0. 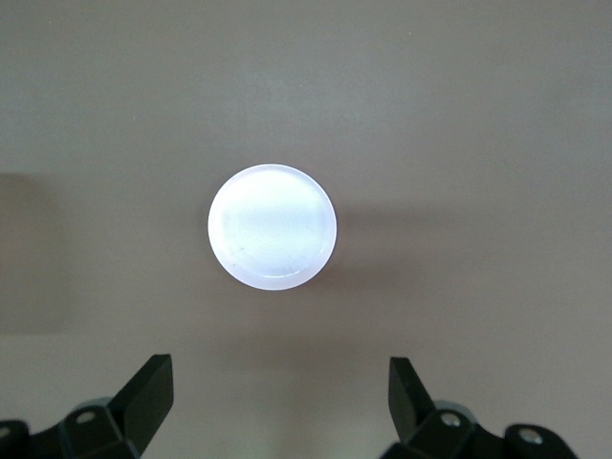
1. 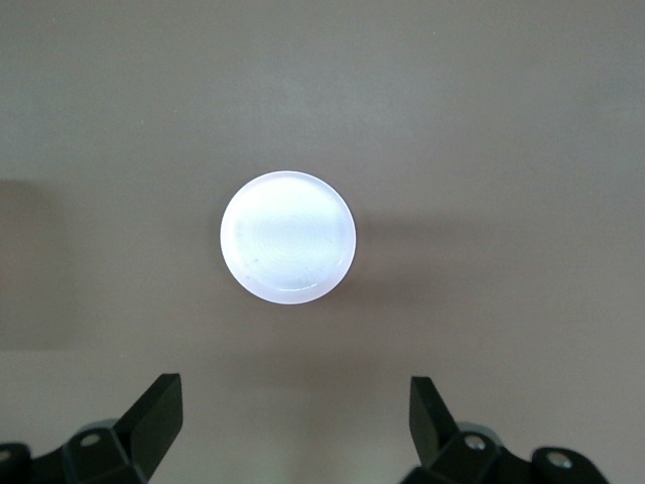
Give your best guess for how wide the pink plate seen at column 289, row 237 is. approx. 0.186 m
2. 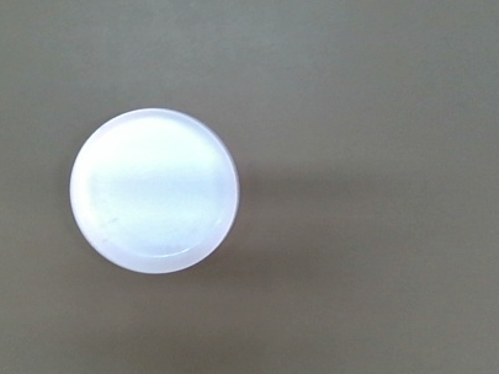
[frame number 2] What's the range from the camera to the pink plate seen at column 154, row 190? approx. 0.539 m
